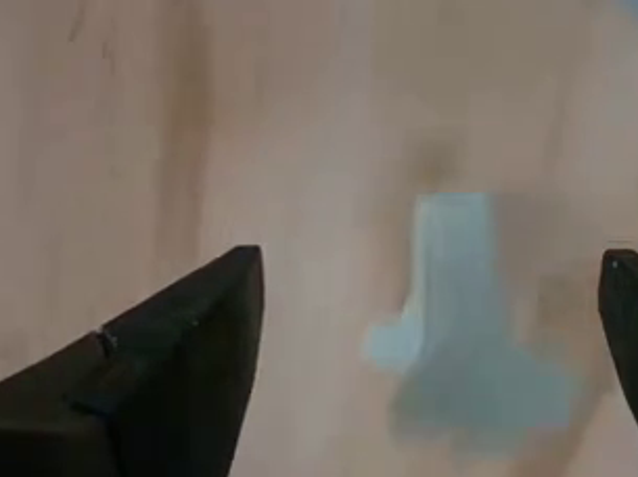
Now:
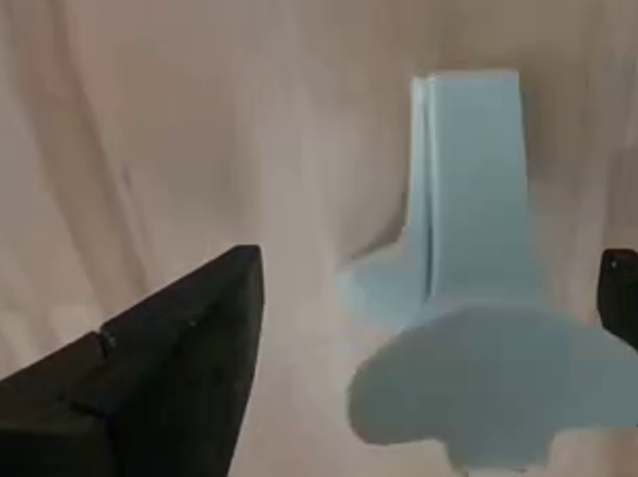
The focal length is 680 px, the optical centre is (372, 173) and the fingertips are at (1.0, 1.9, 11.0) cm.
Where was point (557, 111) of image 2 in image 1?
[515, 233]
